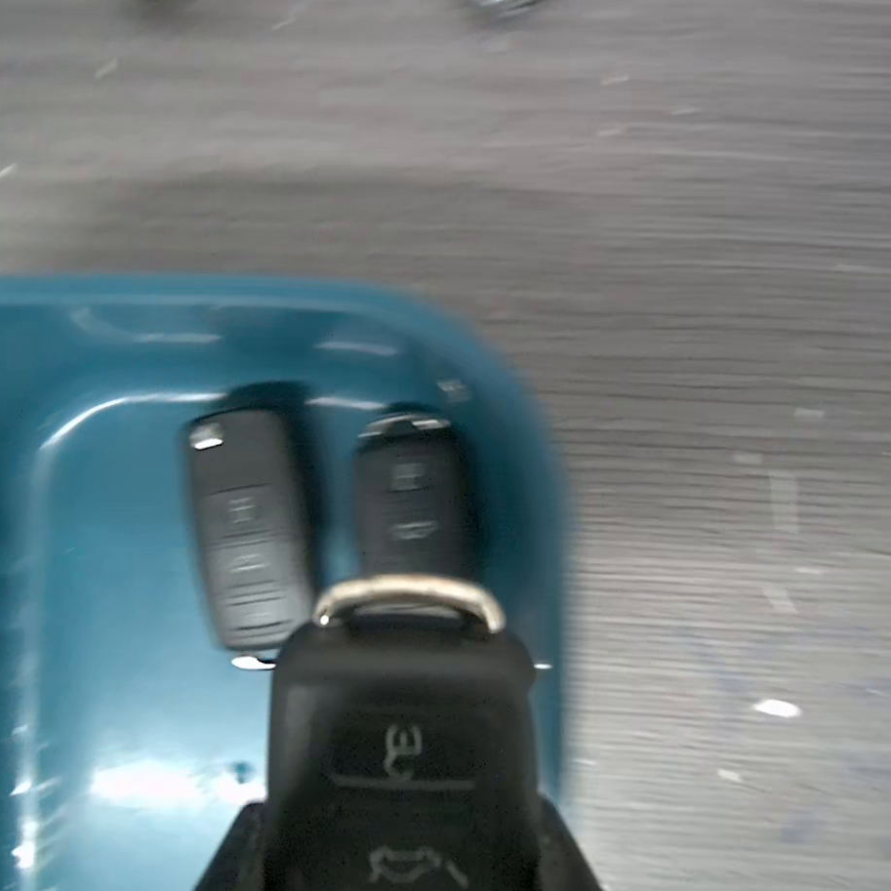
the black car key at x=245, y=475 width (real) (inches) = 1.1
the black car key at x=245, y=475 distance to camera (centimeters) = 16.8
